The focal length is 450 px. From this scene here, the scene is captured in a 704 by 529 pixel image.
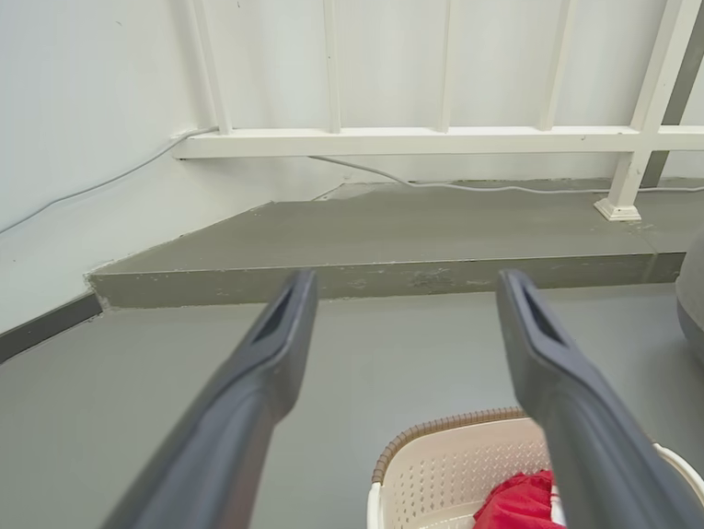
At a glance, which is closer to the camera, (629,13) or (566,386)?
(566,386)

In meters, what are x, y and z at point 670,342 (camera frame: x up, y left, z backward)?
(-0.128, -0.524, -0.690)

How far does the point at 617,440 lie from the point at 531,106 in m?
1.04

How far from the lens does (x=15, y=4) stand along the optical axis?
0.57 m

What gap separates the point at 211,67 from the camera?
0.73m

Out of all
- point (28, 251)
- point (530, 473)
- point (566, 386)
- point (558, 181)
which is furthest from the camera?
point (558, 181)

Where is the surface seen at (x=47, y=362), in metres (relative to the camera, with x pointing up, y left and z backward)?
(-0.152, 0.470, -0.727)

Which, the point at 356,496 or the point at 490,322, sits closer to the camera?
the point at 356,496

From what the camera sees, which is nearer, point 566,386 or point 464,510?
point 566,386

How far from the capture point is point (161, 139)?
76.7 centimetres

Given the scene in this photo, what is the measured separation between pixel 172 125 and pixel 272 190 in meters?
0.26

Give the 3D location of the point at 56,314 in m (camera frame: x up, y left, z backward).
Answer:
(-0.082, 0.481, -0.767)

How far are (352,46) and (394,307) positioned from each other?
0.53 metres

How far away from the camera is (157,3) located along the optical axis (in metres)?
0.68

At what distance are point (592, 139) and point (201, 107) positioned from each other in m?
0.70

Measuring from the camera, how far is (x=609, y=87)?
959mm

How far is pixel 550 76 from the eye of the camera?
736mm

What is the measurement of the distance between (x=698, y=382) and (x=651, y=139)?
44.7cm

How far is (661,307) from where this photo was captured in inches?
29.90

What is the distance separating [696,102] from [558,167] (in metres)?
0.34

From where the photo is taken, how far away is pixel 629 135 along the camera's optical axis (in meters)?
0.78

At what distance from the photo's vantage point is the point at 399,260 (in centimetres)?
78.6

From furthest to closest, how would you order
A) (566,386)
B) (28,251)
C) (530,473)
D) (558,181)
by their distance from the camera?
1. (558,181)
2. (28,251)
3. (530,473)
4. (566,386)
